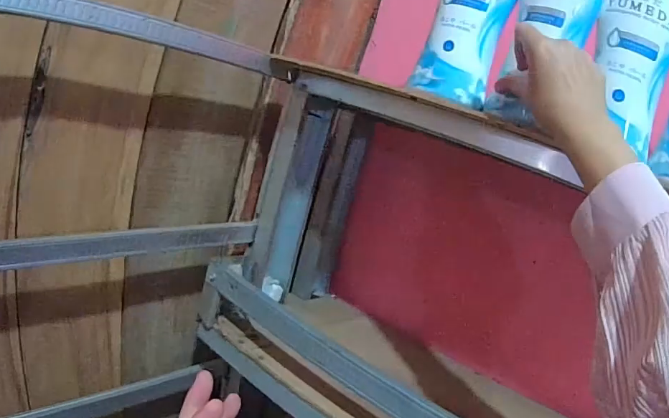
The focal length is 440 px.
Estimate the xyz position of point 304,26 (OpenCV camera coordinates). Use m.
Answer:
(-0.055, -0.305, 0.692)

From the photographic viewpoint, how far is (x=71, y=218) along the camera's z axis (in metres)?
0.507

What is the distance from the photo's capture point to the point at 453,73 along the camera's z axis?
0.437 metres

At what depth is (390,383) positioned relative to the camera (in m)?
0.400

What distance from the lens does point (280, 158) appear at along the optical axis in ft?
2.094

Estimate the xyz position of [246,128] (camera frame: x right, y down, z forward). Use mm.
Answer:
(-145, -132, 701)

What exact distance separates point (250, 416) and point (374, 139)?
1.860 feet

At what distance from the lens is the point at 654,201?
0.237 m

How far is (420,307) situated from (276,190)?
1.029 ft

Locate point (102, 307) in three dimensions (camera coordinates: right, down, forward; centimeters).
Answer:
(-35.3, 14.0, 58.5)

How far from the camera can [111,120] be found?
1.669ft

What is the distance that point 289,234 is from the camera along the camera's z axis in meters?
0.701

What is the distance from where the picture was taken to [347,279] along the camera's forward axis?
830 millimetres

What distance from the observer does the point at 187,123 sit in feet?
2.019

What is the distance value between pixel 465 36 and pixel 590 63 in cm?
15.2
